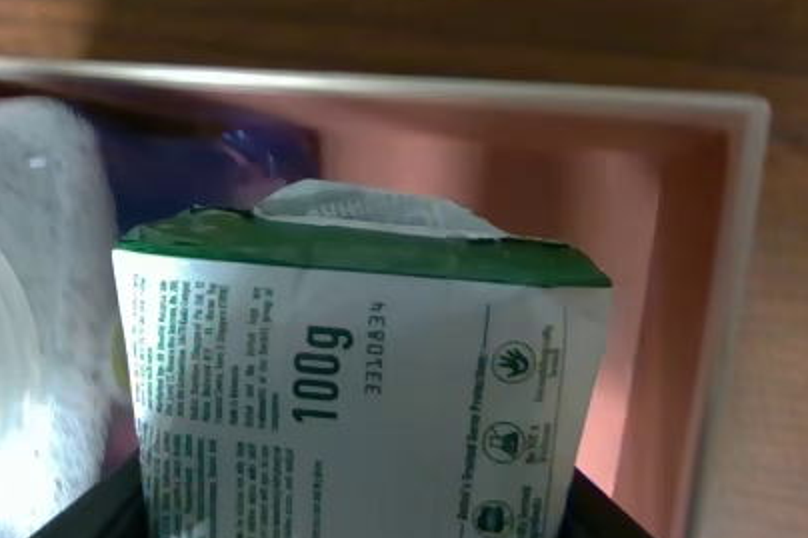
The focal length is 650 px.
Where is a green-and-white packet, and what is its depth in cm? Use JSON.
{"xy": [365, 337], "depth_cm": 6.7}
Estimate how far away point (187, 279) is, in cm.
6.8
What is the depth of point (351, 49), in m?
0.186
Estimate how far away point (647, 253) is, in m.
0.163
